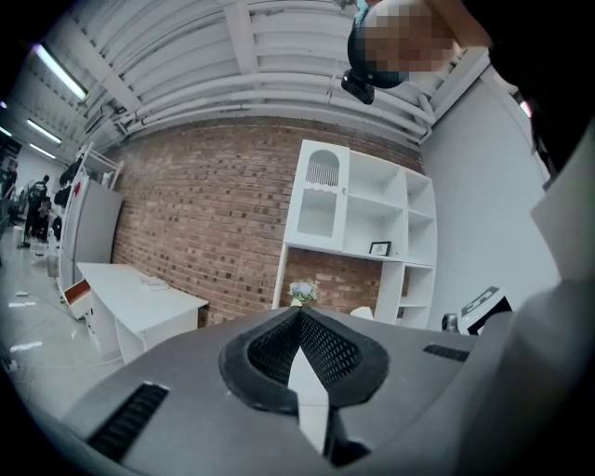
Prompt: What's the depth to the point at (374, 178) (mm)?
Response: 991 mm.

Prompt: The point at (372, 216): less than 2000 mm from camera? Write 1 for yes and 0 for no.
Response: 1

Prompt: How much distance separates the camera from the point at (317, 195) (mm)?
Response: 731 mm.

